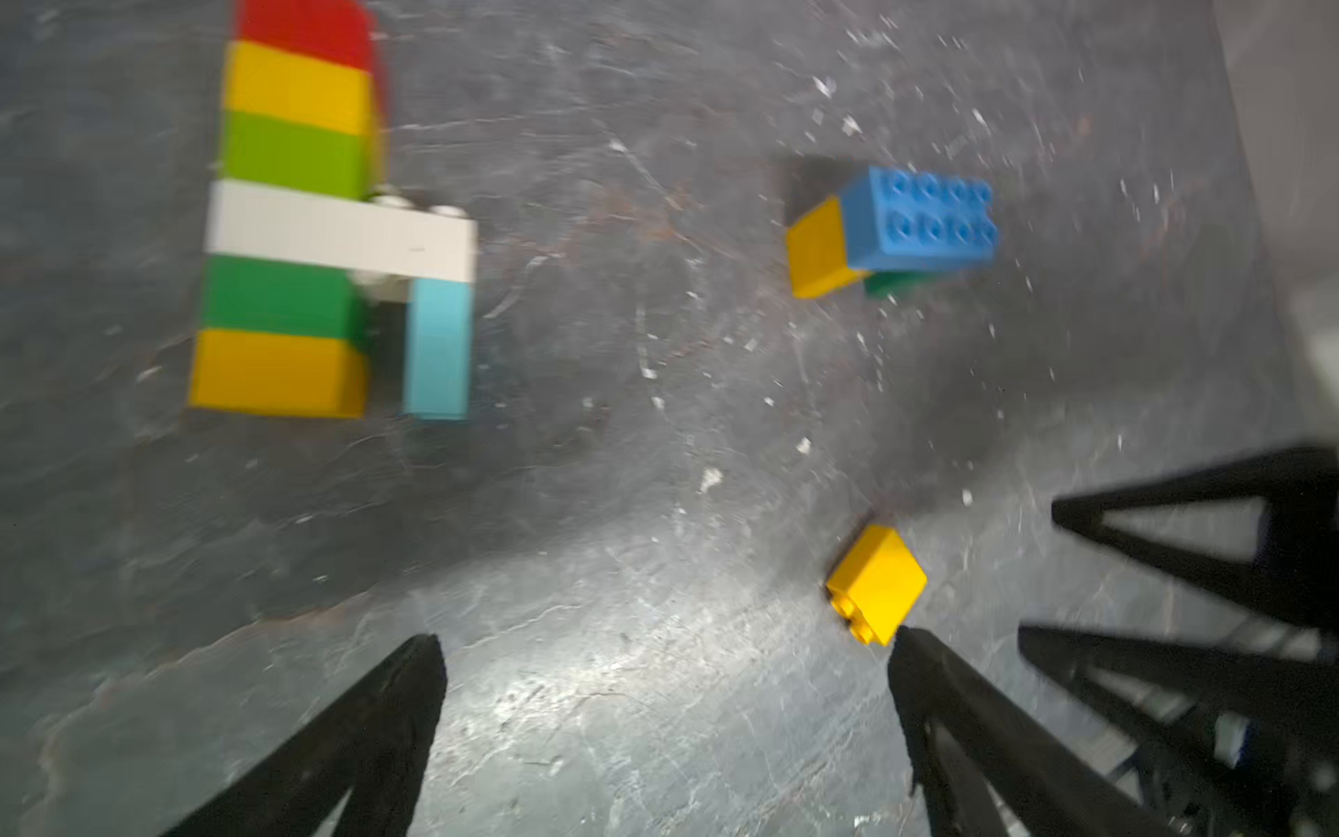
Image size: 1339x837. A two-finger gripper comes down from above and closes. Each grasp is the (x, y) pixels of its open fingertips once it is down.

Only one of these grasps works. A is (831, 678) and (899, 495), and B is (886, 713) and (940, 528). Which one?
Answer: A

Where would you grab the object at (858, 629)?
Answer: [[837, 538], [899, 627]]

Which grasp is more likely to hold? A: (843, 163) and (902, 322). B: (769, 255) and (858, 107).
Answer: A

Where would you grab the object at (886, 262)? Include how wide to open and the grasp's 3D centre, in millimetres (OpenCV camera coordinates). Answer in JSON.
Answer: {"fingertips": [[865, 164], [884, 331]], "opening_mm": 73, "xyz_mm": [93, -65, 211]}

